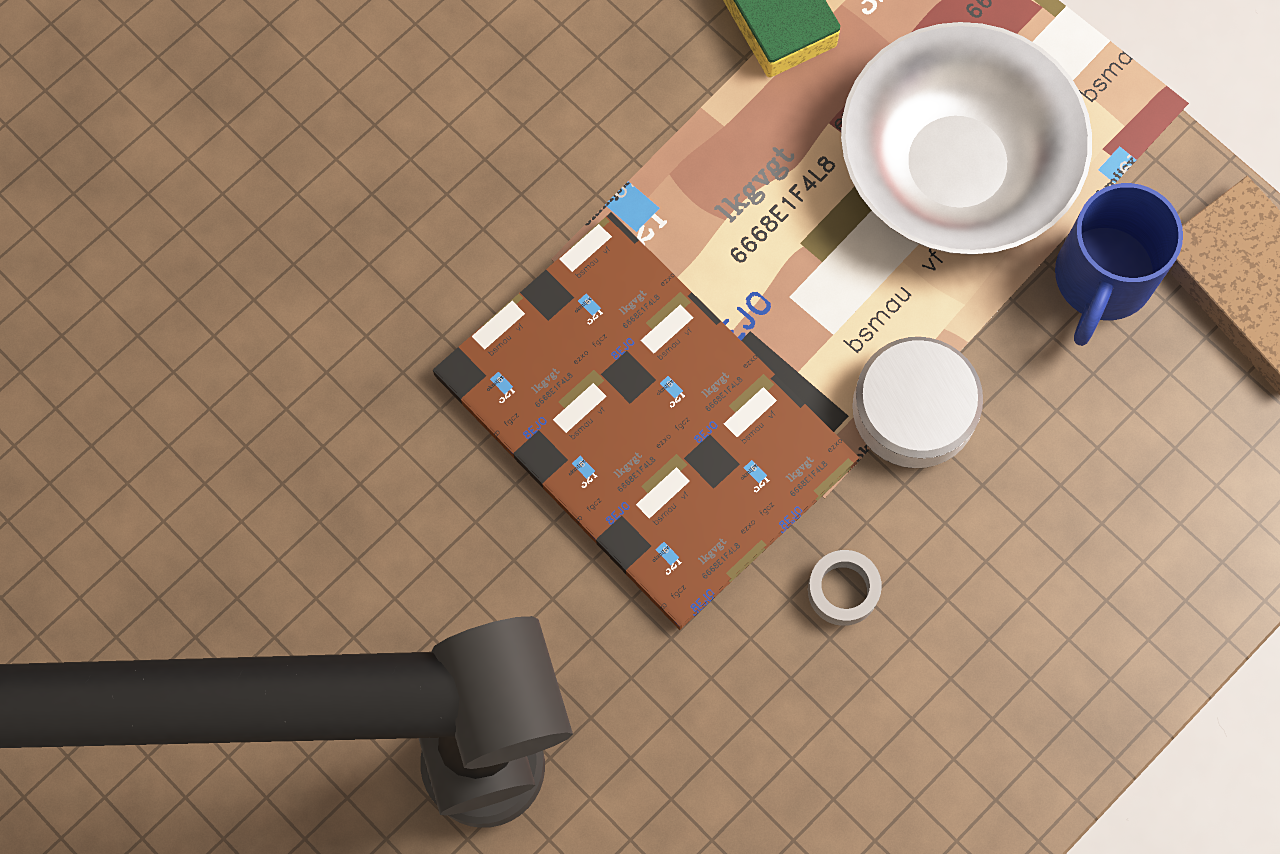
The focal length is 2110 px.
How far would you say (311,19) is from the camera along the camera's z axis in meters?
1.527

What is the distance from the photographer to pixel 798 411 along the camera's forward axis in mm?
1429

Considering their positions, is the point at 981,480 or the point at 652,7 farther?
the point at 652,7

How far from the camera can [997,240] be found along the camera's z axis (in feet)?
4.760

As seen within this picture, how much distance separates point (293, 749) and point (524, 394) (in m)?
0.281

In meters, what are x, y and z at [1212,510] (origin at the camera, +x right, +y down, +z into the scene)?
(0.386, 0.056, 1.424)

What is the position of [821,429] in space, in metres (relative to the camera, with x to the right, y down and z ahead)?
(0.123, 0.002, 1.425)

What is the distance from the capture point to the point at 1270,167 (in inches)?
93.61

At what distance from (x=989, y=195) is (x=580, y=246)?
290 mm

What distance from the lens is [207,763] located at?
1.382m

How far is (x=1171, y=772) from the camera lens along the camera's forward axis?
7.200ft

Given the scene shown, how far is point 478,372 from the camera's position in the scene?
1437 mm

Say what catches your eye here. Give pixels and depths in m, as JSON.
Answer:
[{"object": "book", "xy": [646, 419], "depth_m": 1.428}]

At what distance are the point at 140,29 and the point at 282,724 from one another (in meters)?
0.626

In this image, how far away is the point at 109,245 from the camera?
1481 mm

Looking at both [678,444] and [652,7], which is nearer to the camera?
[678,444]

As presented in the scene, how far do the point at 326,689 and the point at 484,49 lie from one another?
57.8 centimetres
